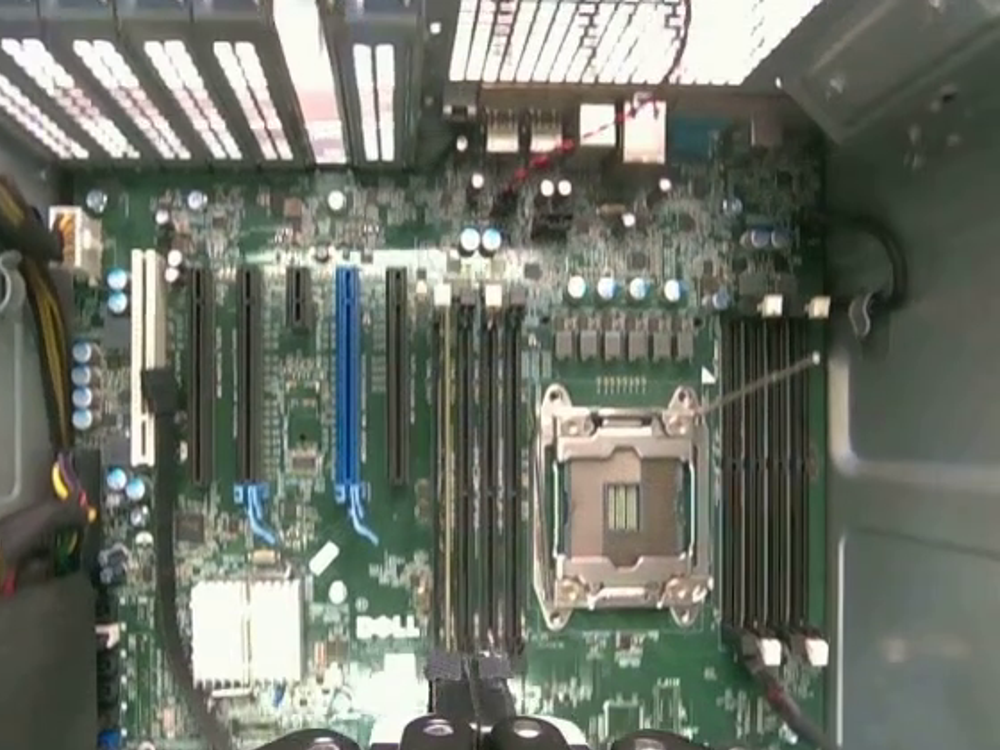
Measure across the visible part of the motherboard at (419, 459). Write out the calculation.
Physical size ≈ 30.6 cm
Edge pixels: (104, 470), (821, 446)
Apparent size = √((821 − 104)² + (470 − 446)²) = 717 px
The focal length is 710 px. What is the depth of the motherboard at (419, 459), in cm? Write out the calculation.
Depth = focal length × physical size / apparent size = 710 × 30.6 / 717 = 30.3 cm
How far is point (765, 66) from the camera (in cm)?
25.2
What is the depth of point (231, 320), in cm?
29.5
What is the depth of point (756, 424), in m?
0.301
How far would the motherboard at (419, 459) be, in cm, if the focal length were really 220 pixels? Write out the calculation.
Depth = focal length × physical size / apparent size = 220 × 30.6 / 717 = 9.4 cm
